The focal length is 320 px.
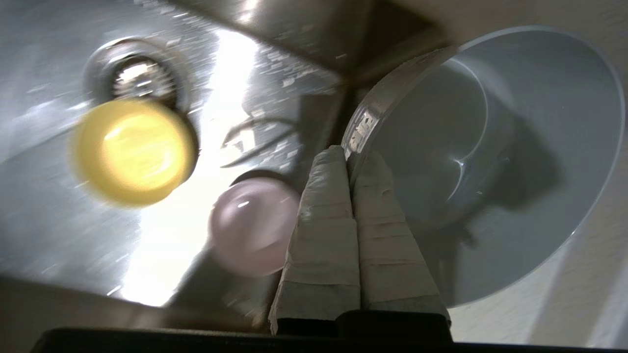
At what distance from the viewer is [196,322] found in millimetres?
458

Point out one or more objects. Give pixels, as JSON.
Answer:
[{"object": "pale grey-blue bowl", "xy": [515, 162]}, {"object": "yellow-green bowl", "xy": [133, 152]}, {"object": "pink bowl", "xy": [250, 225]}]
